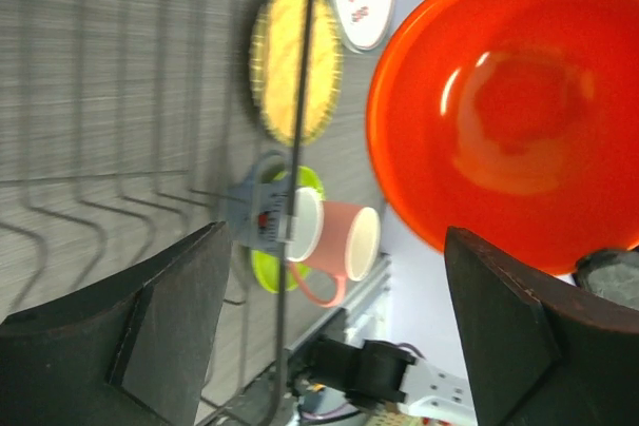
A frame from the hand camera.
Q: To get rid of the orange bowl at 540,110 with a single half-width crop, which side should I cut away, left or right?
A: right
Q: Suppose I mirror this picture across its horizontal axis. Would the orange bowl at 540,110 then appear on the right or left?
A: right
